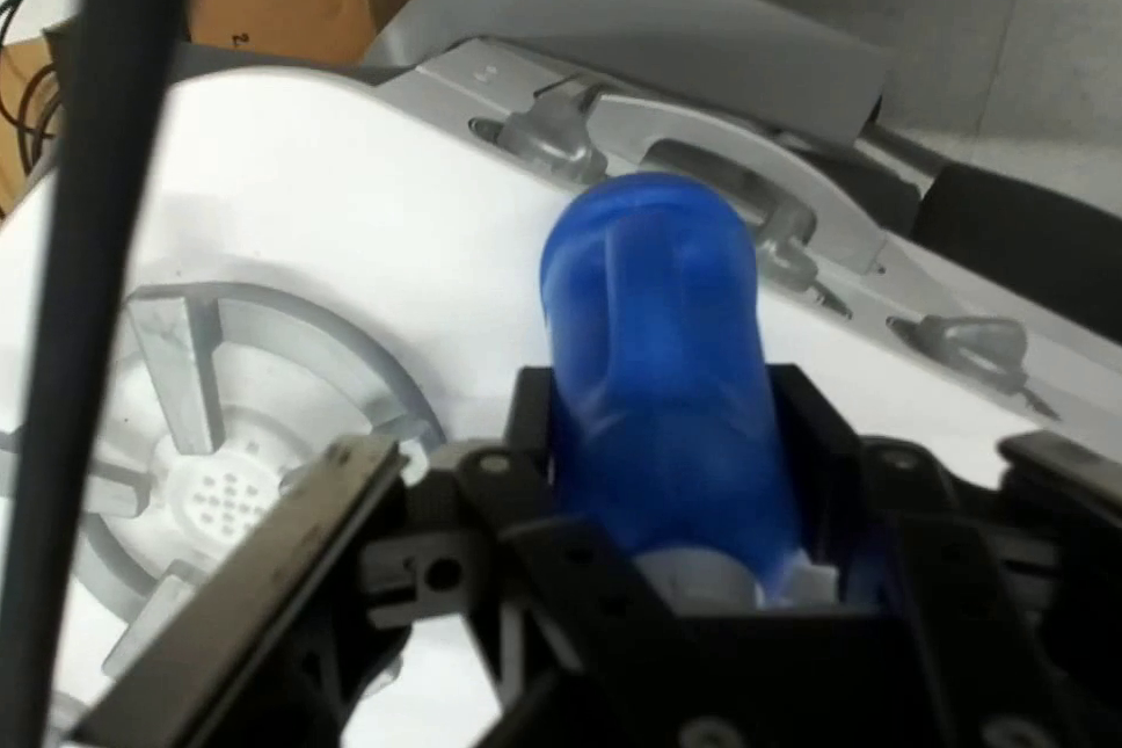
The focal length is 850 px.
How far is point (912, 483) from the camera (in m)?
0.120
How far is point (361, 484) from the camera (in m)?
0.117
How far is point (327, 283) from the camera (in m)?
0.228
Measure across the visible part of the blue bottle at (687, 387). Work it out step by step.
True span ≈ 3.8 cm
Edges: (556, 410), (767, 374)
Apparent span = √((767 - 556)² + (410 - 374)²) = 214 px
